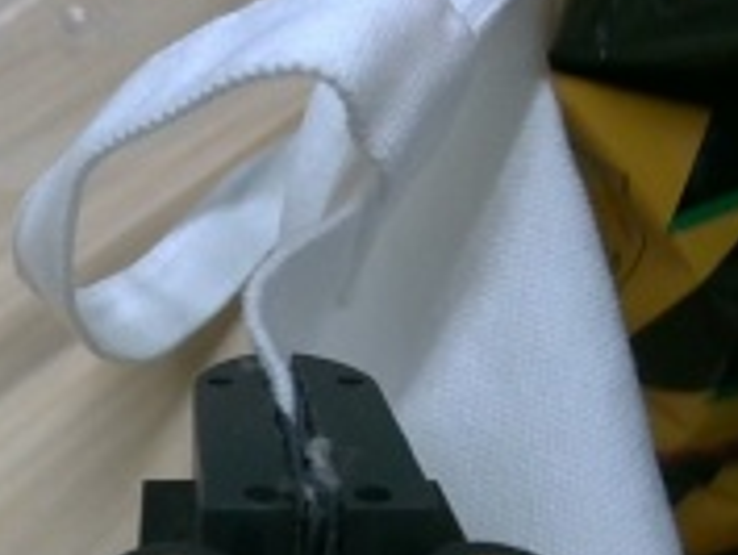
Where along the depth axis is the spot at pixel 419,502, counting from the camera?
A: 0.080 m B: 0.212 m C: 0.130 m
A
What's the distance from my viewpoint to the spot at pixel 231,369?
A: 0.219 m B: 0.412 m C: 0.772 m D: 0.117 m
D
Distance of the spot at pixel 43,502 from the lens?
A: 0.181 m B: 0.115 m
A
